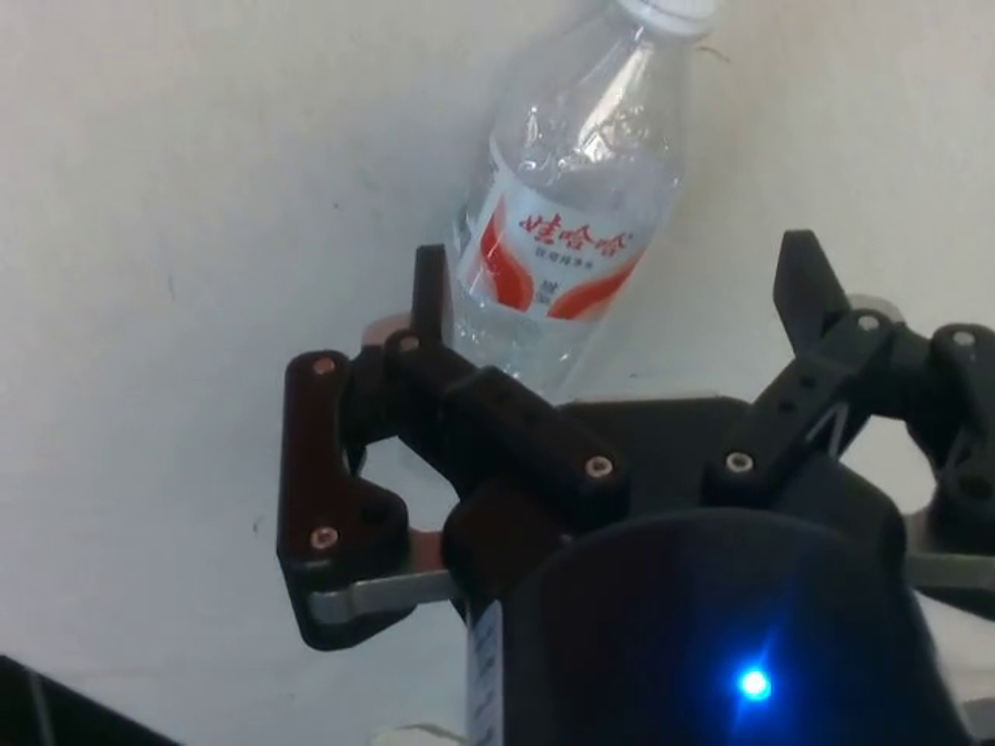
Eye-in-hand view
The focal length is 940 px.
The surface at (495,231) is 2.1 inches above the table.
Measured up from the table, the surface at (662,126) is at 1.9 inches.
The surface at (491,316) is 2.3 inches above the table.
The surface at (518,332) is 2.4 inches above the table.
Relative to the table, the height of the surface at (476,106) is 0.0 inches.
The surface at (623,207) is 2.3 inches above the table.
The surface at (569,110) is 1.8 inches above the table.
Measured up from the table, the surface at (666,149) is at 2.0 inches.
